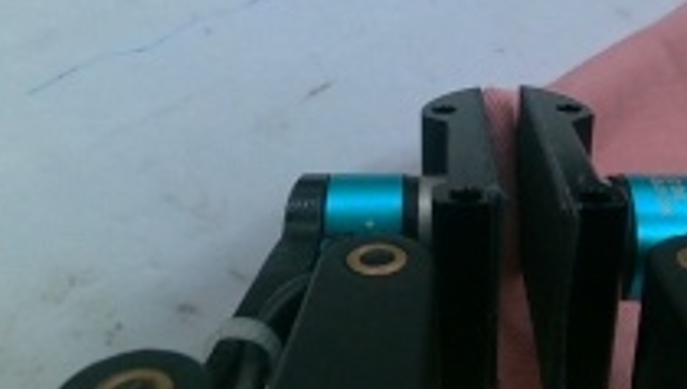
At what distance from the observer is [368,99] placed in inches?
5.42

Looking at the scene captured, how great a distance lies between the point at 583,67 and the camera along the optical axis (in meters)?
0.148

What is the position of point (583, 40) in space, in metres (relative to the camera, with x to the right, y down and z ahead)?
(0.055, -0.035, 0.154)

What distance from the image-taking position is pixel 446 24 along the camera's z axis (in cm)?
15.1

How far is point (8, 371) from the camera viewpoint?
0.107 m

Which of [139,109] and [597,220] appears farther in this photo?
[139,109]

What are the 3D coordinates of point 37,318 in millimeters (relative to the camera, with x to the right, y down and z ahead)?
(-44, 18, 110)

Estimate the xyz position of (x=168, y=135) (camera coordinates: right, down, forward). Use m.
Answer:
(-0.030, -0.010, 0.128)

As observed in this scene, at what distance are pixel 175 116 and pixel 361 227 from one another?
2.27 inches

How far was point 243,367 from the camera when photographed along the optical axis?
68 mm

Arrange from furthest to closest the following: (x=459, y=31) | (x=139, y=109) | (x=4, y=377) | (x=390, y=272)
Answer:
(x=459, y=31)
(x=139, y=109)
(x=4, y=377)
(x=390, y=272)

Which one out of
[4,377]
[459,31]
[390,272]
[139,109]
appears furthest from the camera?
[459,31]

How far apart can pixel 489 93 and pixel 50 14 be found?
0.272ft

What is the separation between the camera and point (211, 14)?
0.470 feet

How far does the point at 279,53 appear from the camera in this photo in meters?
0.141

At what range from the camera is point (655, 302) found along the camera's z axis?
0.069m

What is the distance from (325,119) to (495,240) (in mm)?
60

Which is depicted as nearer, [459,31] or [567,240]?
[567,240]

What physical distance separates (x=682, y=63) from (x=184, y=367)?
131 mm

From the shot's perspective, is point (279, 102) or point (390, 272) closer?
point (390, 272)

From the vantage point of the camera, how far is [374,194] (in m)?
0.087

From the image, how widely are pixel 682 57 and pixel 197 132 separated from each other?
0.346ft
